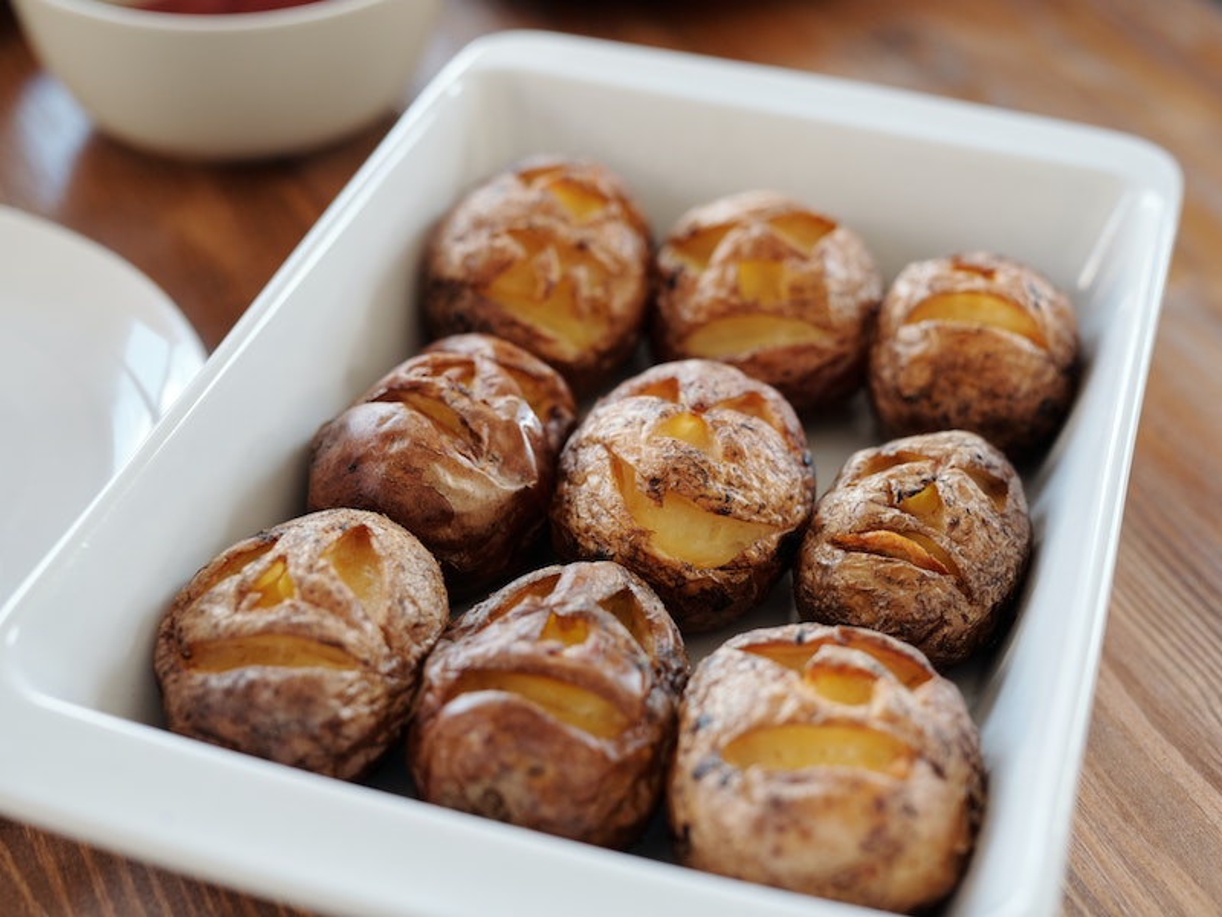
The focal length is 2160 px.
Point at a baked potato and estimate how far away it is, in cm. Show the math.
Location: (303, 641)
Edge pixels: (165, 717), (437, 570)
Apparent size = sqrt((437 - 165)**2 + (717 - 570)**2) = 309 px
Physical size ~ 6.7 cm
Depth = focal length * physical size / apparent size = 2160 * 6.7 / 309 = 46.8 cm
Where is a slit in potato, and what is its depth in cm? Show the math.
Location: (819, 749)
Edge pixels: (724, 746), (912, 751)
Apparent size = sqrt((912 - 724)**2 + (751 - 746)**2) = 188 px
Physical size ~ 3.9 cm
Depth = focal length * physical size / apparent size = 2160 * 3.9 / 188 = 44.8 cm
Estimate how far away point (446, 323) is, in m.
0.592
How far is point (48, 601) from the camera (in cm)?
45.8
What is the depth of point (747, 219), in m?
0.596
